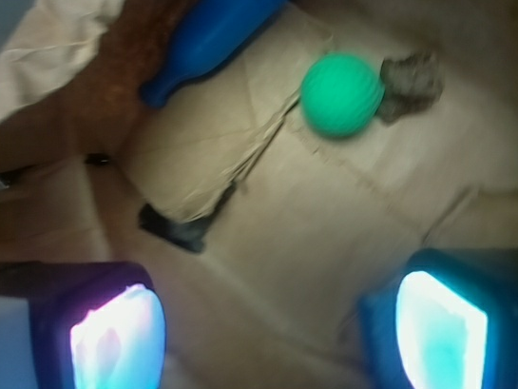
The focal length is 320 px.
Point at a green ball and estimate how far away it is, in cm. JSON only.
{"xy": [341, 95], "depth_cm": 14.2}
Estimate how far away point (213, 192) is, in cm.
17.8
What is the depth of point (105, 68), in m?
0.188
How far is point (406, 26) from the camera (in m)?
0.161
